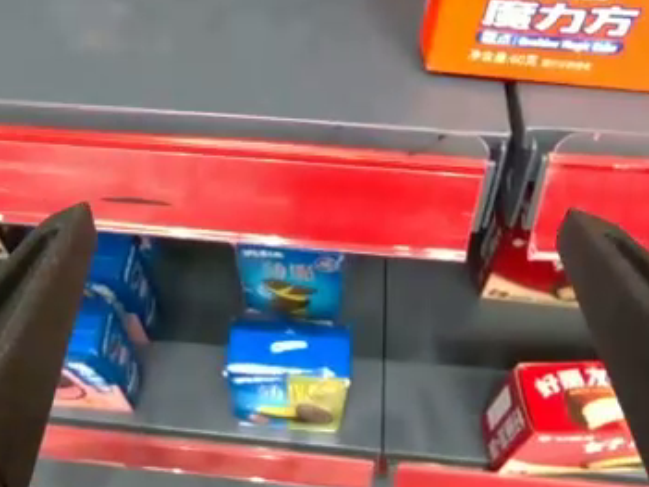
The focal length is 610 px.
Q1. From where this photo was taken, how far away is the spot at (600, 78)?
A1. Somewhere near 0.220 meters.

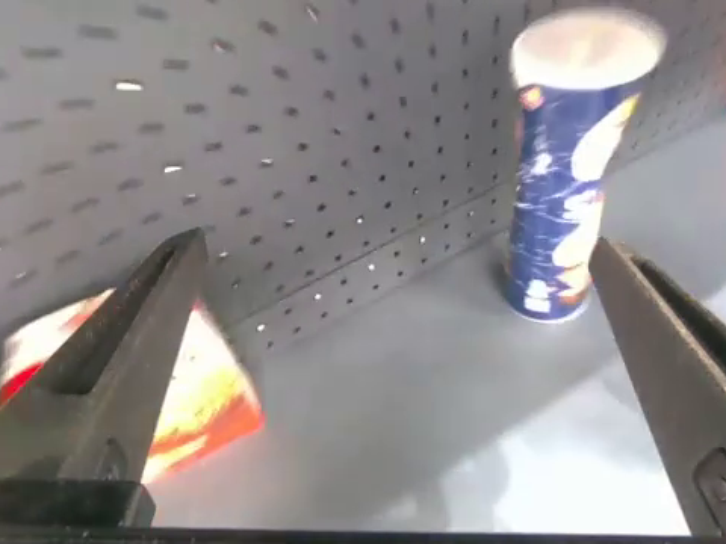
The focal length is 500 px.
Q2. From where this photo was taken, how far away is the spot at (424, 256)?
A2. Somewhere near 0.422 meters.

